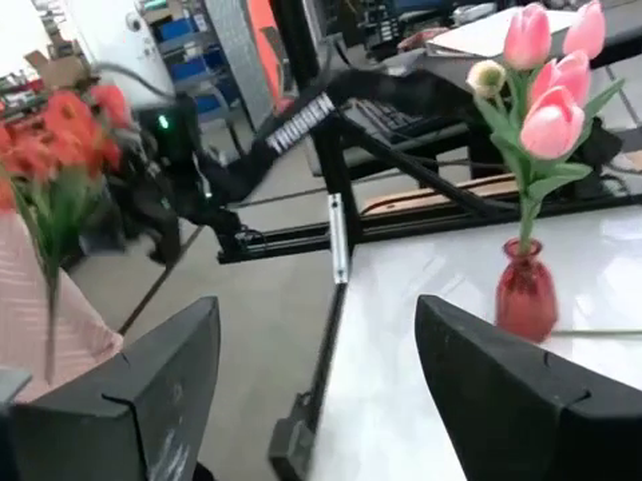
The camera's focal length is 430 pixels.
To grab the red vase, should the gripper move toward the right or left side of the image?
right
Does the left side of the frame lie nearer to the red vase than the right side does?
no
